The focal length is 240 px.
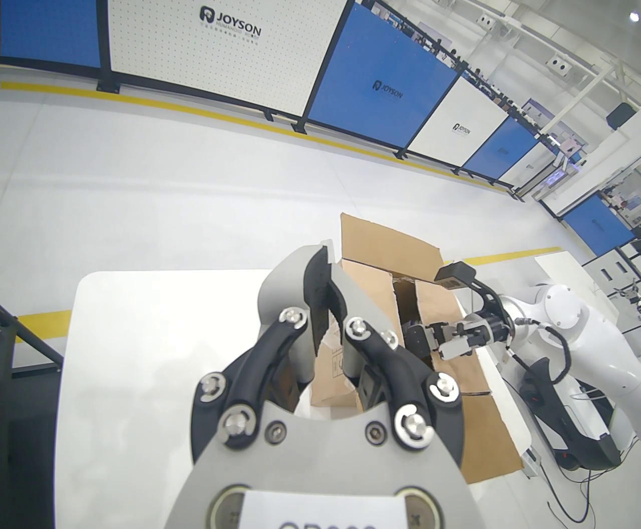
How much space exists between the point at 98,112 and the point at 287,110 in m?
1.386

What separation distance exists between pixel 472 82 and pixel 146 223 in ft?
10.502

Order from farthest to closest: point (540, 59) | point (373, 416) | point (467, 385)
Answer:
point (540, 59)
point (467, 385)
point (373, 416)

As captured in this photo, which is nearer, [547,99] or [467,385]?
[467,385]

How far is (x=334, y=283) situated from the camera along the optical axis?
11.6cm

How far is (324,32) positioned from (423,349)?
2275 mm

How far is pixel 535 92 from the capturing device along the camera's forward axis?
3.829 m

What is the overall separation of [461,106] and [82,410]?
3541 mm

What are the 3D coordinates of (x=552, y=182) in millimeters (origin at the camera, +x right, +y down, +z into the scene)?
(4192, -1518, 4123)

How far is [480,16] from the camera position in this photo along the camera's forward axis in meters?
3.474

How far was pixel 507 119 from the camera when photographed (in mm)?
2846

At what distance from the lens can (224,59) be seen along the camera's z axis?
5.399 ft

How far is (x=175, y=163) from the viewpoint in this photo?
1.440m

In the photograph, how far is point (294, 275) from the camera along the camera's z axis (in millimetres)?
105

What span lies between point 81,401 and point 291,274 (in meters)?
0.435

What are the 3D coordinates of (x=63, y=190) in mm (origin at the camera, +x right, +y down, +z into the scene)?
(-1261, -361, 1064)

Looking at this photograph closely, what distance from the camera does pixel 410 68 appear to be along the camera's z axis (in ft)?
6.866

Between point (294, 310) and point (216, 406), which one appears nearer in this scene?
point (216, 406)

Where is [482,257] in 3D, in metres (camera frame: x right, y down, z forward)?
(1.585, -0.073, 2.366)

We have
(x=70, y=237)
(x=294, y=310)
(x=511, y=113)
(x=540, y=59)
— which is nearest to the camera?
(x=294, y=310)

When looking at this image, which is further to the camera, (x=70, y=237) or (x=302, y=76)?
(x=302, y=76)

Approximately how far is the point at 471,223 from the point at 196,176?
2.797 metres

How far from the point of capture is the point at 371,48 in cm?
187.9
